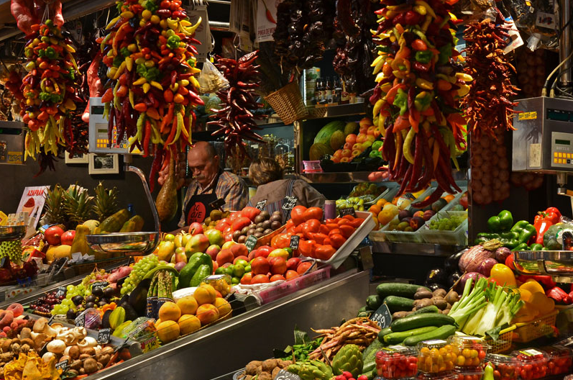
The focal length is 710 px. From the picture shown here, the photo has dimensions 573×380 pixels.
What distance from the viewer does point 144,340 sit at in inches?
155

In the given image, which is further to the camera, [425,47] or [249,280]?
[249,280]

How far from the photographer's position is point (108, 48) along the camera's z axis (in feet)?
12.5

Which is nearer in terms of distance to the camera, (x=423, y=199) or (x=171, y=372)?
(x=171, y=372)

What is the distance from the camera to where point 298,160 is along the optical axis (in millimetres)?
6991

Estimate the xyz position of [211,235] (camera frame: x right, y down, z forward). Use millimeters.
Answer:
(-553, 337, 5365)

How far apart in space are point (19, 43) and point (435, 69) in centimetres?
568

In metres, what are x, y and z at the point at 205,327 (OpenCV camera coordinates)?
(-0.45, 0.78, 4.15)

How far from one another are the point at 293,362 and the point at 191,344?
69 centimetres

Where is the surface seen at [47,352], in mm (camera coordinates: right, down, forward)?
(-1243, 845, 3879)

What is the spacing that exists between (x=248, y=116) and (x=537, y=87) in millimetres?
2410

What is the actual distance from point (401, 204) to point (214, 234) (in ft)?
4.97

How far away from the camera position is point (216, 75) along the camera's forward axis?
18.6 feet

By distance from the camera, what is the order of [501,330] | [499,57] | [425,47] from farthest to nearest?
[499,57] > [501,330] > [425,47]

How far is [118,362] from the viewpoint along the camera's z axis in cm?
389

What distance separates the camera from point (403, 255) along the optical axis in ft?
18.8

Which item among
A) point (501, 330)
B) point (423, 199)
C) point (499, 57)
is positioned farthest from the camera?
point (423, 199)

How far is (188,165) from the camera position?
8.16 metres

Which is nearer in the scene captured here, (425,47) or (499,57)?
(425,47)

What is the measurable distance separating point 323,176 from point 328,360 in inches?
126

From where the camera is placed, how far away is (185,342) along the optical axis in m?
3.97

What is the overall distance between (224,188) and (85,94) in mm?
1879

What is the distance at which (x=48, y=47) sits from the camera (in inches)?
183
